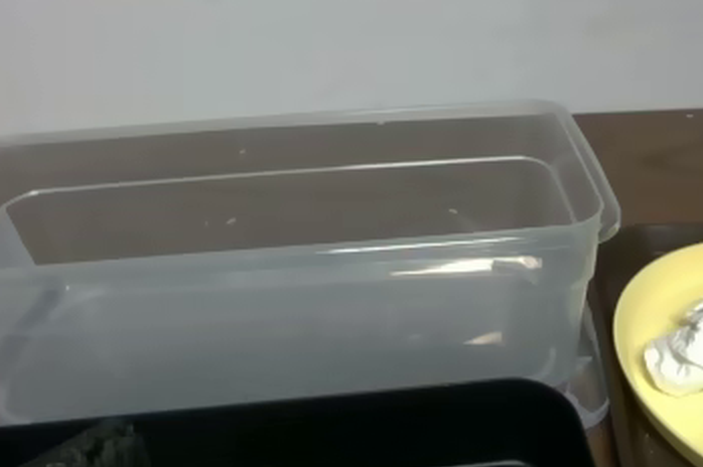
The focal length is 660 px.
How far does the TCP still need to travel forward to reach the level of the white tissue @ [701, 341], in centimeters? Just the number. 18.1
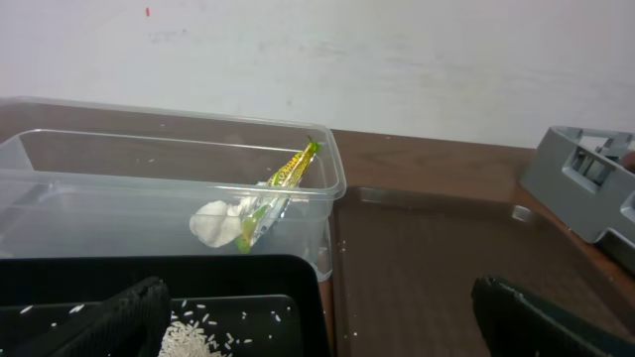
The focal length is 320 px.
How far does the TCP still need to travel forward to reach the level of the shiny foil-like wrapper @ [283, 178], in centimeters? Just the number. 22.7
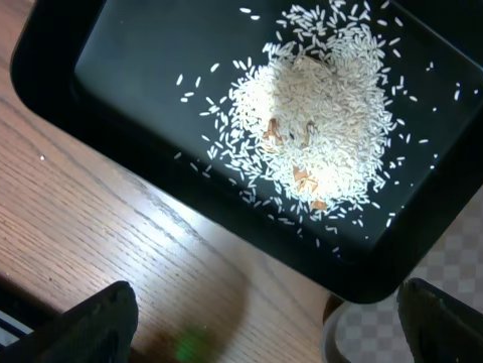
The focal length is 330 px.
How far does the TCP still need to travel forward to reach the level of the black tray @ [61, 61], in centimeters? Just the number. 15.1
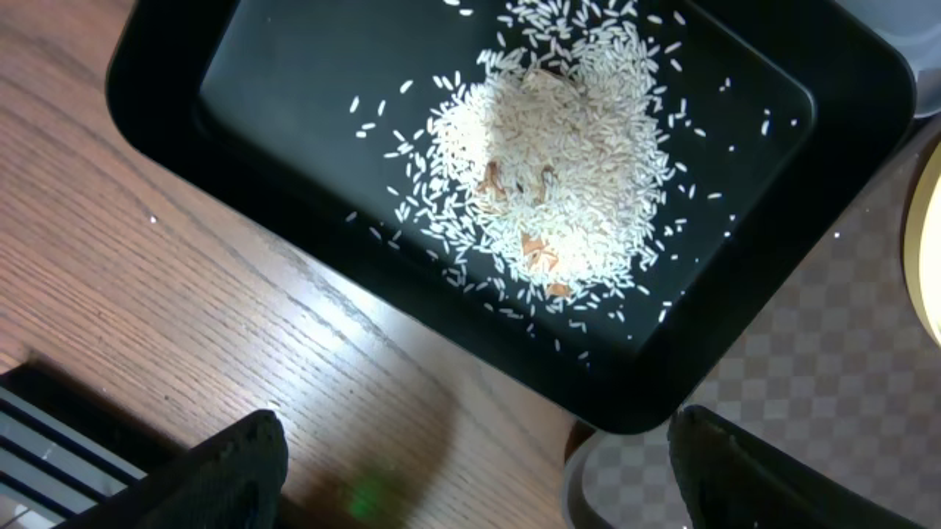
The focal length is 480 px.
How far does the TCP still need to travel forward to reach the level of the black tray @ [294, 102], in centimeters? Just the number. 15.8
